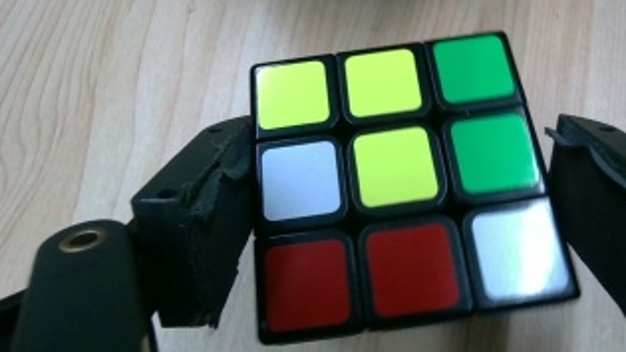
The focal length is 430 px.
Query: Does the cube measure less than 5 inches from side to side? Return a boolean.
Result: true
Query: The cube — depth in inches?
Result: 3.4 inches or so.
